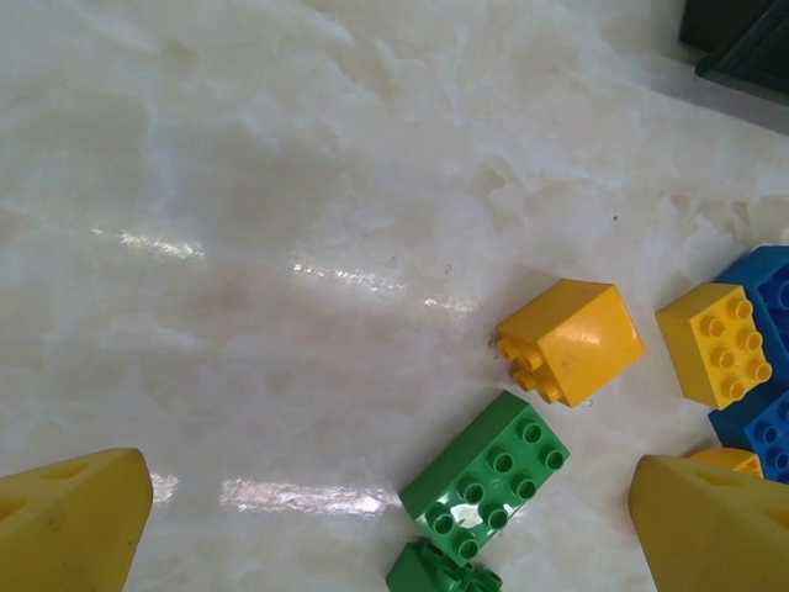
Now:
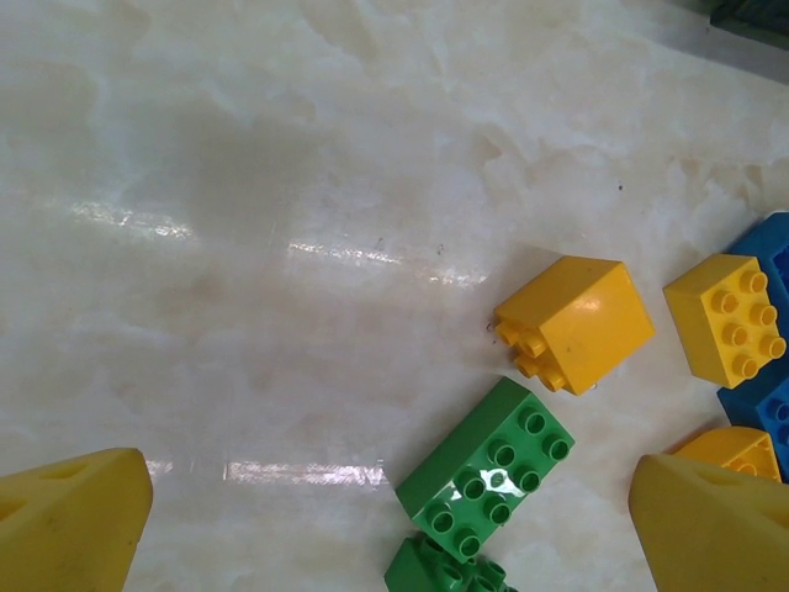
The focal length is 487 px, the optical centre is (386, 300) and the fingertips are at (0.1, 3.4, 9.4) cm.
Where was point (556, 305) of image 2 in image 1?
[553, 322]
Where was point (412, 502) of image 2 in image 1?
[414, 504]
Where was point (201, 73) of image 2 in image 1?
[239, 104]
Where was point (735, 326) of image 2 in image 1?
[722, 349]
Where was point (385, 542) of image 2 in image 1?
[387, 545]
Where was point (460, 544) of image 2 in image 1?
[459, 547]
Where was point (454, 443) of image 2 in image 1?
[456, 450]
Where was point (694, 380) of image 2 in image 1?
[686, 402]
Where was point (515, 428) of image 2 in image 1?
[514, 437]
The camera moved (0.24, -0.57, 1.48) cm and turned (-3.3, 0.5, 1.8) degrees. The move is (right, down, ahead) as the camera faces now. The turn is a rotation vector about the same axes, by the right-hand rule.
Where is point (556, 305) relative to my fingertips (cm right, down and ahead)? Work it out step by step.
Match in image 1: (553, 322)
Lens distortion: small
Without the rotation = (553, 322) rotated by (3.3, -0.5, -1.8) degrees = (548, 289)
Disparity in y = 289 - 305 = -16 px
Pixels from centre = 289 - 300 = -11 px
Depth = (focal length * move down - pixels from centre * move ahead) / disparity = (487 * (-0.57) - (-11) * 1.48) / (-16) = (-277.59 - (-16.28)) / (-16) = -261.31 / (-16) = 16.3 cm
Right of the camera = (x - centre x) * depth / focal length = (556 - 386) * 16.3 / 487 = 5.7 cm
Down from the camera = (y - centre y) * depth / focal length = (305 - 300) * 16.3 / 487 = 0.2 cm
Offset = (right, down, depth) - fingertips = (5.7, 0.2, 16.3) - (0.1, 3.4, 9.4) = (5.6, -3.2, 6.9) cm
Would closing now pinch that exact spot? no
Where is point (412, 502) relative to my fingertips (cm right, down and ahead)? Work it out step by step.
Match in image 1: (414, 504)
Lens distortion: small
Without the rotation = (414, 504) rotated by (3.3, -0.5, -1.8) degrees = (415, 471)
Disparity in y = 471 - 502 = -31 px
Pixels from centre = 471 - 300 = 171 px
Depth = (focal length * move down - pixels from centre * move ahead) / disparity = (487 * (-0.57) - 171 * 1.48) / (-31) = (-277.59 - 253.08) / (-31) = -530.67 / (-31) = 17.1 cm
Right of the camera = (x - centre x) * depth / focal length = (412 - 386) * 17.1 / 487 = 0.9 cm
Down from the camera = (y - centre y) * depth / focal length = (502 - 300) * 17.1 / 487 = 7.1 cm
Offset = (right, down, depth) - fingertips = (0.9, 7.1, 17.1) - (0.1, 3.4, 9.4) = (0.8, 3.7, 7.7) cm
Would closing now pinch that exact spot? no
